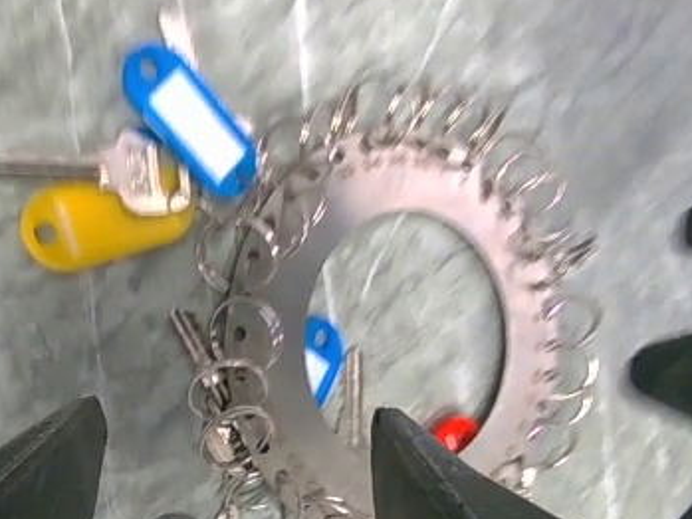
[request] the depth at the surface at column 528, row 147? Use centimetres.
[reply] 30.0
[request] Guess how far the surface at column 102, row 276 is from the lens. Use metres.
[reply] 0.206
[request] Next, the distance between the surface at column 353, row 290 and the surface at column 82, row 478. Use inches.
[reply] 5.4
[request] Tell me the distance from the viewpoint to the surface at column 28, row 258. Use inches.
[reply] 7.7
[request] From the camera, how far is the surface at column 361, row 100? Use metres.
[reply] 0.258
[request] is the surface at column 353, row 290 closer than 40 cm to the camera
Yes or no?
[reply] yes
